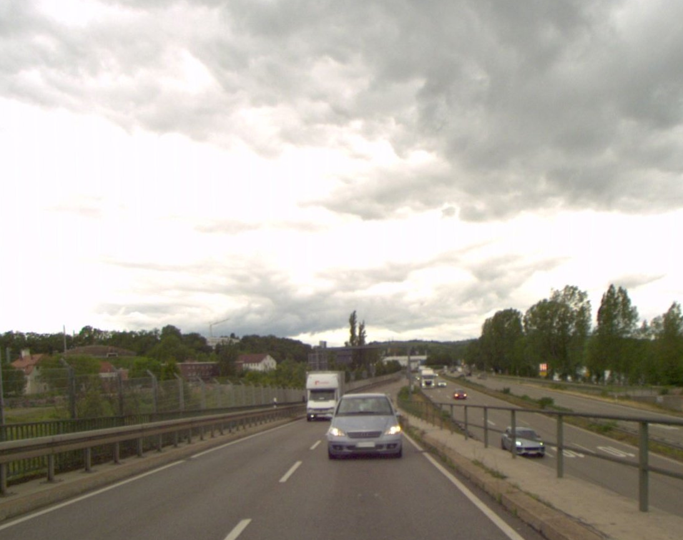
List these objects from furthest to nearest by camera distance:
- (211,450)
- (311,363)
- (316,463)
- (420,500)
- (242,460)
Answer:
1. (311,363)
2. (211,450)
3. (242,460)
4. (316,463)
5. (420,500)

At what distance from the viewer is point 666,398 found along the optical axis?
63.9m

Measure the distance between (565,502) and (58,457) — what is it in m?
8.18

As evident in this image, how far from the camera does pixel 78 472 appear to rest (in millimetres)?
11229

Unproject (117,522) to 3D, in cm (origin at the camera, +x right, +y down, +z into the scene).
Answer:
(-307, 340, 722)

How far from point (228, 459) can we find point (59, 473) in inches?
184

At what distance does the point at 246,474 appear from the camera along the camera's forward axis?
1150cm

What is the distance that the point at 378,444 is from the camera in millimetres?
12865

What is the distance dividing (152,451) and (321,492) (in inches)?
323

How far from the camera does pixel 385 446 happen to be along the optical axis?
1287 centimetres

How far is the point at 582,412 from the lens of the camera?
60.3m

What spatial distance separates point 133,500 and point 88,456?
2.34m

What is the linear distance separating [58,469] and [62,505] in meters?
2.41

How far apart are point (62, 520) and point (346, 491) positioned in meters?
4.31

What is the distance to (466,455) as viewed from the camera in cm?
1224

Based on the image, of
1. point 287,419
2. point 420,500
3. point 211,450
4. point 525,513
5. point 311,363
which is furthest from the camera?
point 311,363

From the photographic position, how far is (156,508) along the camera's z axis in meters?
8.16

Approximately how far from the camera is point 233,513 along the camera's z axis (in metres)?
7.57

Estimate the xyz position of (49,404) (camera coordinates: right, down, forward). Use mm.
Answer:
(-5872, 2711, 11117)

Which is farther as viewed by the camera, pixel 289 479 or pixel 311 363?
pixel 311 363

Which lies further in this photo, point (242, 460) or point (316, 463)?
point (242, 460)

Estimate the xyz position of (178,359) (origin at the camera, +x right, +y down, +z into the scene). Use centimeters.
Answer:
(-774, 434, 2669)

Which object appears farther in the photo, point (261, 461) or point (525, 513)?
point (261, 461)
